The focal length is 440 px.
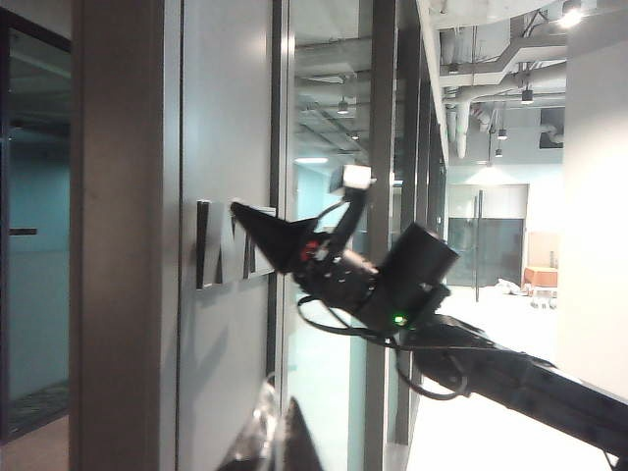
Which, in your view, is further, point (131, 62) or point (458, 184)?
point (458, 184)

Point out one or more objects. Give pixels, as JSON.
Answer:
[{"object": "switch panel", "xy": [234, 257]}]

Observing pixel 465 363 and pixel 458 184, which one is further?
pixel 458 184

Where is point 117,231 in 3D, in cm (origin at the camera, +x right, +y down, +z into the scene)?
(-16.5, -0.5, 36.0)

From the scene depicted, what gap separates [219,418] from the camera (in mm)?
481

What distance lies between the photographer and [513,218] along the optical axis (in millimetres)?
3802

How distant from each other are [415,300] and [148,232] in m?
0.242

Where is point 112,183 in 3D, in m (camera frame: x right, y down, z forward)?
(-0.168, -0.042, 0.358)

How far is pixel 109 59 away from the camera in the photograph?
0.351 metres

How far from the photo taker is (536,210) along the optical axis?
3.772 meters

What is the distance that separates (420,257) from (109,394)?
29.2 centimetres

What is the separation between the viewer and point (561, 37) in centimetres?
229.7

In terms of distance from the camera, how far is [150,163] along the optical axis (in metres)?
0.355

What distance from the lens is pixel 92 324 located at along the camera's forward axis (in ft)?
1.203

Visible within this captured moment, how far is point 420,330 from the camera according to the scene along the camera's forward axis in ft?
1.353

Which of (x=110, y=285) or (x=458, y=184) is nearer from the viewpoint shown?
(x=110, y=285)

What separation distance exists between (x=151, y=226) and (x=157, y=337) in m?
0.090

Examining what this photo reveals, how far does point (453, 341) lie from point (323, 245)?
0.482 feet
